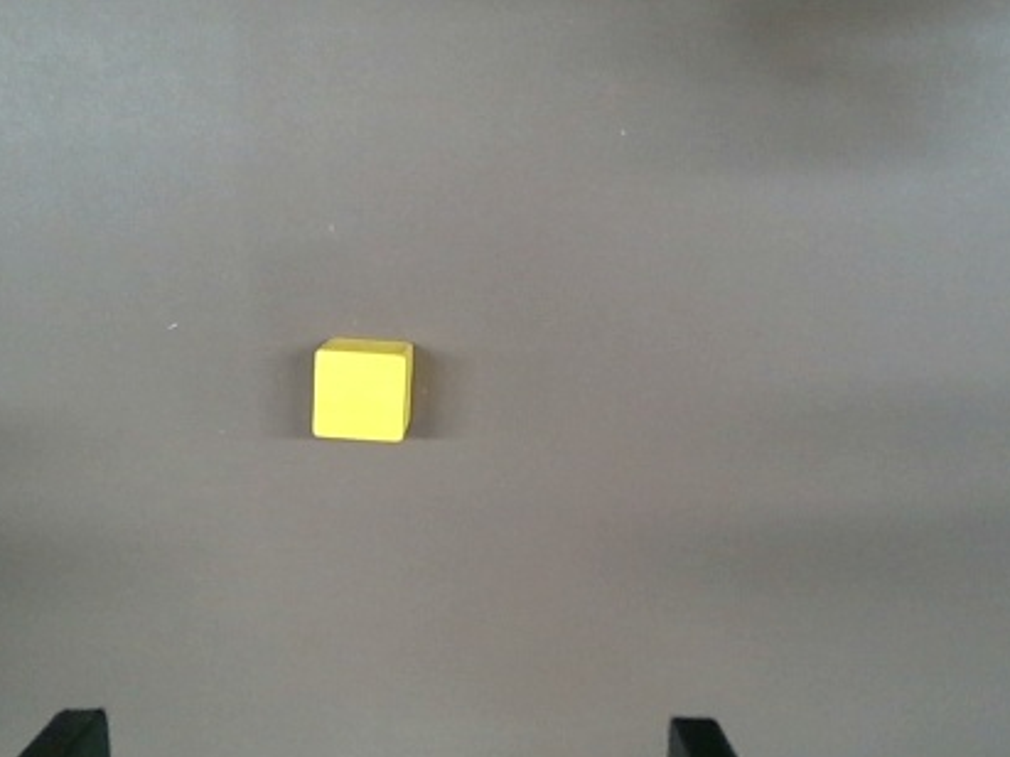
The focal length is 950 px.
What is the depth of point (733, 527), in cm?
57.9
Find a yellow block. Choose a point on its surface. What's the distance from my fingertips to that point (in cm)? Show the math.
Where the fingertips would meet: pixel (398, 741), depth ~ 16.4 cm
Yellow block: pixel (360, 372), depth ~ 51.7 cm
Forward = object depth - fingertip depth = 51.7 - 16.4 = 35.3 cm
Right of the fingertips ~ -4.4 cm
Down from the fingertips ~ -7.2 cm
Total distance = sqrt(forward**2 + right**2 + down**2) = sqrt(35.3**2 + (-4.4)**2 + (-7.2)**2) = 36.3 cm
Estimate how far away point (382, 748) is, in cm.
61.8
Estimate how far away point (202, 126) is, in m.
0.541
